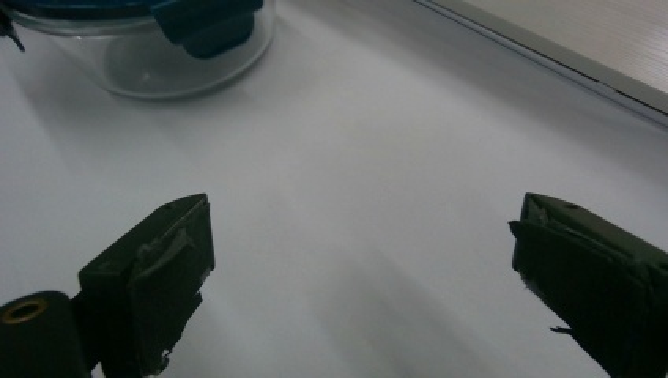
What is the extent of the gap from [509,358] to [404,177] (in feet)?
0.292

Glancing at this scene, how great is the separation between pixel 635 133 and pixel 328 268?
7.14 inches

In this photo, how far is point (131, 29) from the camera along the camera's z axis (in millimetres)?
167

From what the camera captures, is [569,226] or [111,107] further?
[111,107]

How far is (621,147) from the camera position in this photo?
0.179m

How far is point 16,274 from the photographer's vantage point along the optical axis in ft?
0.491

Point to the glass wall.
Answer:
(189, 63)

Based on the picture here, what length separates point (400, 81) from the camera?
21.3 centimetres

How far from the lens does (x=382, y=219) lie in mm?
161

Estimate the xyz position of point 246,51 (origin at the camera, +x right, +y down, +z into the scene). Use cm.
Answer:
(-5.9, -9.5, 23.2)

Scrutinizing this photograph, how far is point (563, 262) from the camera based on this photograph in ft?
0.245

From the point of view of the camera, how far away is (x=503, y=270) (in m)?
0.146

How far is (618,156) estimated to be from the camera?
6.92 inches

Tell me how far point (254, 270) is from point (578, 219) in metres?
0.119

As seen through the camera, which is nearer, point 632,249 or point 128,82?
point 632,249

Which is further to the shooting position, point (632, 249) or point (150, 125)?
point (150, 125)

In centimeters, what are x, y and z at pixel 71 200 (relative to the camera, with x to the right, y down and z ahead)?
(-13.0, 0.5, 16.9)

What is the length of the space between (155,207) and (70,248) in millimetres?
40
